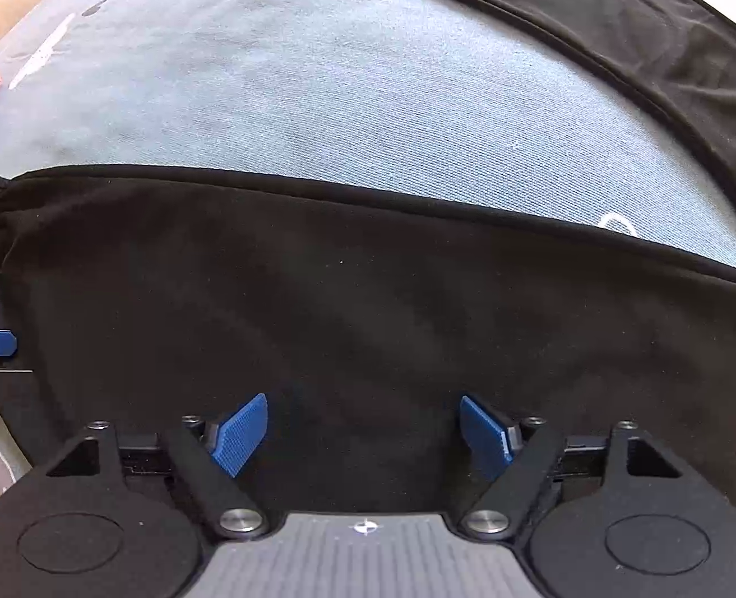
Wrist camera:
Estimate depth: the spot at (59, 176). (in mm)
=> 231
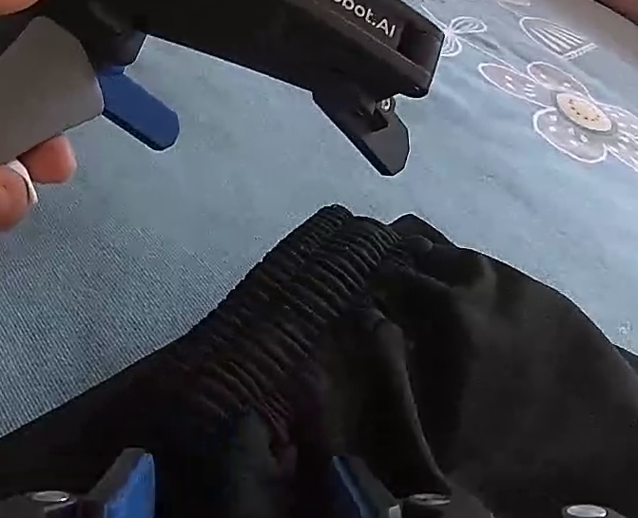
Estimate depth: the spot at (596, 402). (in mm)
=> 207
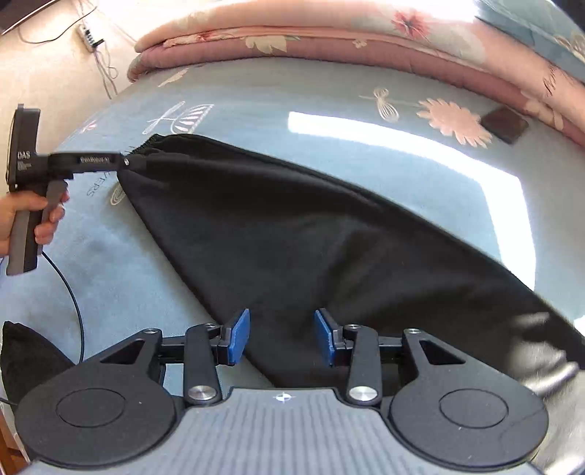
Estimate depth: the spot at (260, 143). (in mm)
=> 394
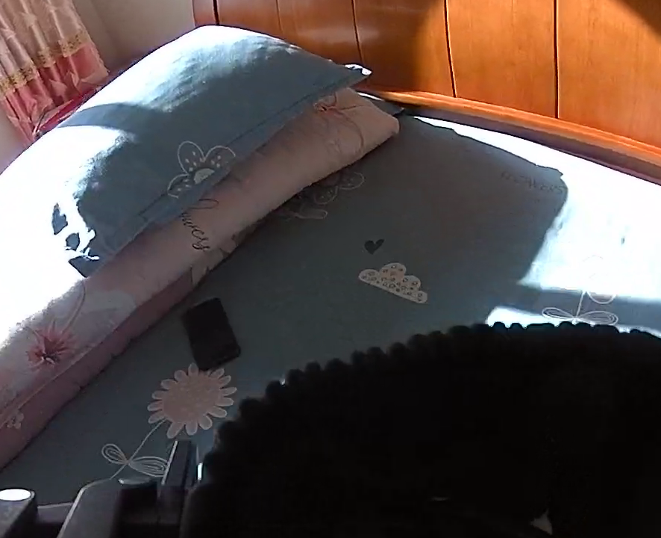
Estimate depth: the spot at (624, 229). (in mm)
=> 938
